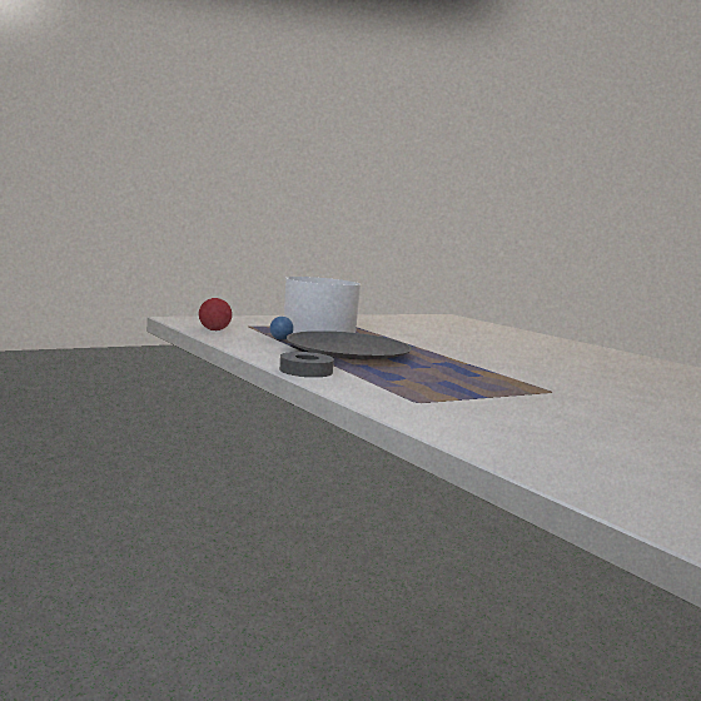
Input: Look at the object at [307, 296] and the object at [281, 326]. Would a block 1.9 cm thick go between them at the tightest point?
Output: yep
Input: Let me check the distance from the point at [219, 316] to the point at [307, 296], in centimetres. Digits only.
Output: 15.3
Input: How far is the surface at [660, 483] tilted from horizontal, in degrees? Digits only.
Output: 0
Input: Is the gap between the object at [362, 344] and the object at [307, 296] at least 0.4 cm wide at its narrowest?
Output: yep
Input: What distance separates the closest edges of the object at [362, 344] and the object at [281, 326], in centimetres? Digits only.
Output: 0.7
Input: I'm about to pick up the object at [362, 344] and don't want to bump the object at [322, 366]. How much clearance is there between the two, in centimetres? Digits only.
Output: 3.7
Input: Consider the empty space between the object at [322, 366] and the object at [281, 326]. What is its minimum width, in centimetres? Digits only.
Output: 16.9
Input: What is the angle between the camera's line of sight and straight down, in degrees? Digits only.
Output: 79
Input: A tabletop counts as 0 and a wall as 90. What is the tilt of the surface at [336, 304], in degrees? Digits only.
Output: 89
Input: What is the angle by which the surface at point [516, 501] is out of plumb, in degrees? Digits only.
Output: 0
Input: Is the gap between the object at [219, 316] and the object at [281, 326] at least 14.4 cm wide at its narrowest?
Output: nope
